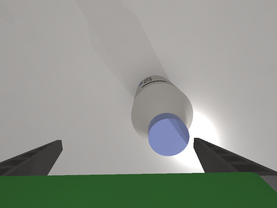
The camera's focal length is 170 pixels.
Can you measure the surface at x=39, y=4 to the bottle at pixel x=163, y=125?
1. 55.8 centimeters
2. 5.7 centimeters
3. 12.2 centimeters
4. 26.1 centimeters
4
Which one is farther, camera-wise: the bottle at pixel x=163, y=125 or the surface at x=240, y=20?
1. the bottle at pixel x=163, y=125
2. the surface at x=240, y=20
2
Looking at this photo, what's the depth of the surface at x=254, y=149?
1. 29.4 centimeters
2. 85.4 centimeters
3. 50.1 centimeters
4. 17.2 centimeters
1
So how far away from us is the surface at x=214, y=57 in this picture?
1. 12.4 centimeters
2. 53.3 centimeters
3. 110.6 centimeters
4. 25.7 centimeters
4
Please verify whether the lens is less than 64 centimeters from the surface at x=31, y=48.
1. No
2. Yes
2
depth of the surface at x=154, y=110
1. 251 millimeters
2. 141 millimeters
2
